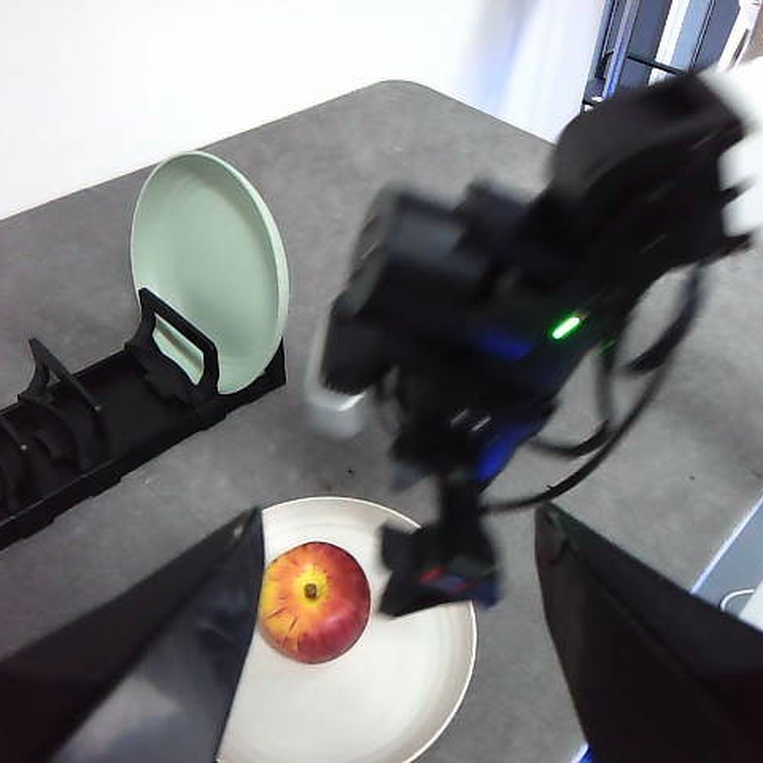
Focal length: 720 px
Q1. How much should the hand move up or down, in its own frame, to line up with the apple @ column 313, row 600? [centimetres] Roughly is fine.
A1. 23 centimetres down

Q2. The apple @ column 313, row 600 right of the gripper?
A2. no

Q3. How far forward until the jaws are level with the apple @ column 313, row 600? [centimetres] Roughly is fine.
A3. 28 centimetres

